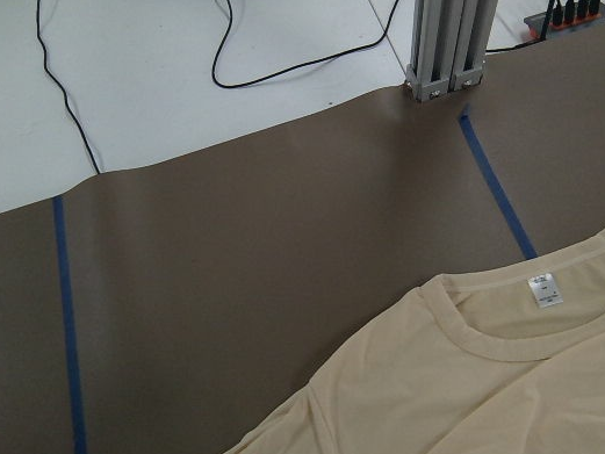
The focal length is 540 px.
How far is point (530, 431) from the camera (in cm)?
39.3
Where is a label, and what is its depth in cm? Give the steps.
Location: (544, 287)
Endpoints: (539, 275), (551, 304)
Apparent span = sqrt((551 - 539)^2 + (304 - 275)^2) = 31 px
Real span: about 2.5 cm
Distance from the camera = focal length * real span / apparent span = 540 * 2.5 / 31 = 43.5 cm
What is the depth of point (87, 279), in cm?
49.1
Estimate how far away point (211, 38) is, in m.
0.736
